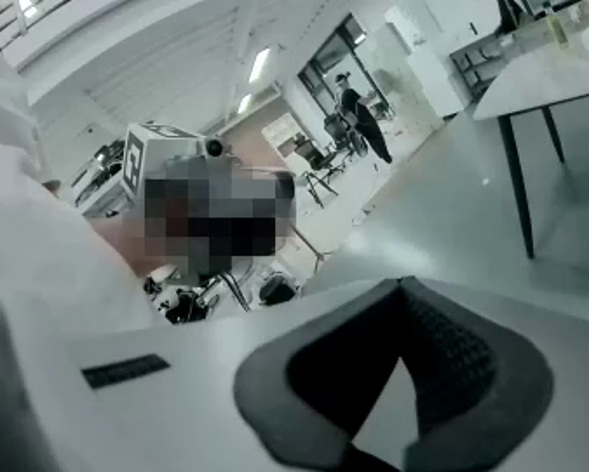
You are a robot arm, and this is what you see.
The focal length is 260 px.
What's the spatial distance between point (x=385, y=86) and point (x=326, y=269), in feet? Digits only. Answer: 9.5
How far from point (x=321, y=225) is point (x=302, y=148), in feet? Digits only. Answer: 7.5
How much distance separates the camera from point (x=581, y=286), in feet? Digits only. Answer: 2.0
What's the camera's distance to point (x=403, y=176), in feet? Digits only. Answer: 9.3
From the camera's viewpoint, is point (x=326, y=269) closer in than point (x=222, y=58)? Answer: yes
